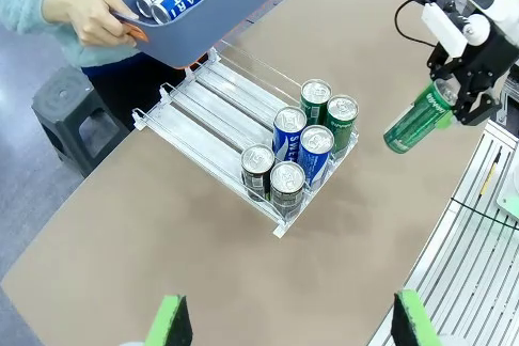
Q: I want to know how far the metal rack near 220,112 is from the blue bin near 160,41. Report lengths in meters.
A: About 0.238 m, straight-line.
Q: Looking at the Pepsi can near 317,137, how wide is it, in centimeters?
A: 4.9 cm wide.
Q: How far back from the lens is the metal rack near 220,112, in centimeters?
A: The metal rack near 220,112 sits about 76.0 cm away.
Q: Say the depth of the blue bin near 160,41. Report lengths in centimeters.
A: The blue bin near 160,41 sits about 54.2 cm away.
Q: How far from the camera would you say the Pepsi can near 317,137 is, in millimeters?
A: That's 586 mm.
